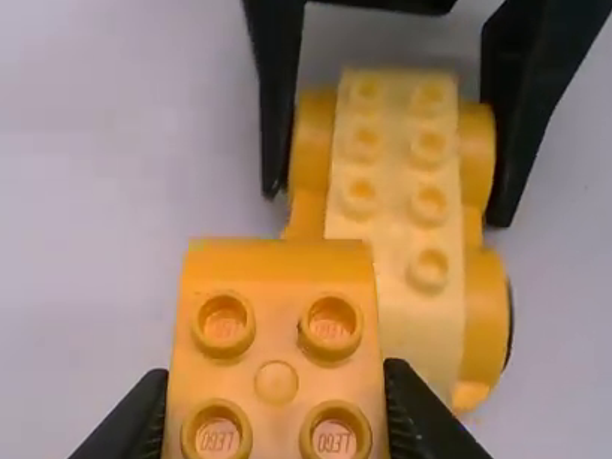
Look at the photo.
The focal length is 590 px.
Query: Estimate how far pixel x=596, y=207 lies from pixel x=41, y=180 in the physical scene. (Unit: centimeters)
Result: 19 cm
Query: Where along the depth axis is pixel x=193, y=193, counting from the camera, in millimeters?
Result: 196 mm
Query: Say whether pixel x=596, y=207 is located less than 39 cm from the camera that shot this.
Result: Yes
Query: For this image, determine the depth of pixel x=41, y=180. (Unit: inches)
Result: 8 in
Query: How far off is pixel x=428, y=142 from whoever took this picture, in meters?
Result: 0.15 m
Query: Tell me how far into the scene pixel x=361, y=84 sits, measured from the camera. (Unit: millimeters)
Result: 162 mm
